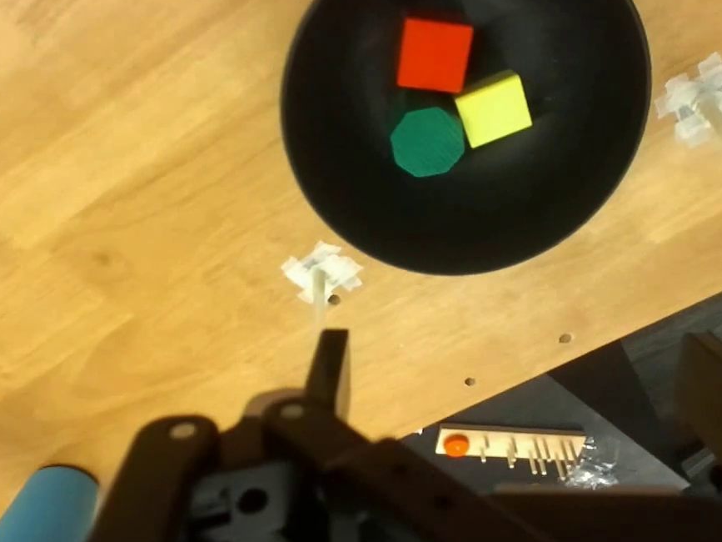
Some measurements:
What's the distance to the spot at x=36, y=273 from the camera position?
Roughly 0.413 metres from the viewpoint.

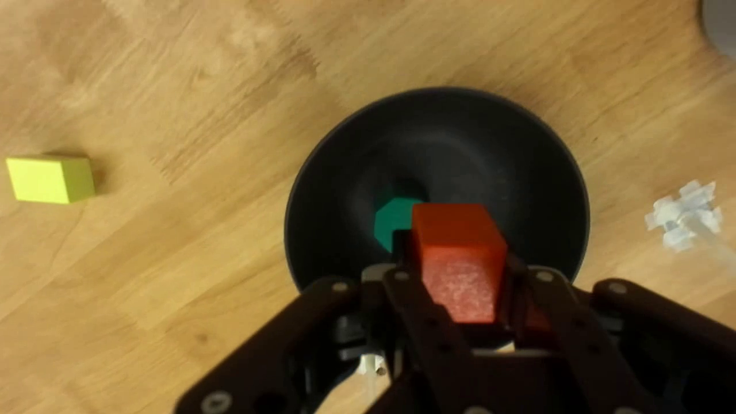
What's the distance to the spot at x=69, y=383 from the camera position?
Roughly 0.373 metres from the viewpoint.

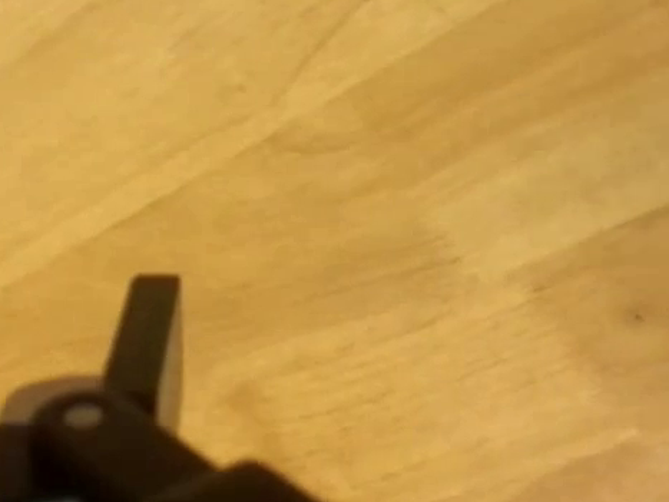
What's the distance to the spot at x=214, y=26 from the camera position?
Roughly 0.301 metres from the viewpoint.

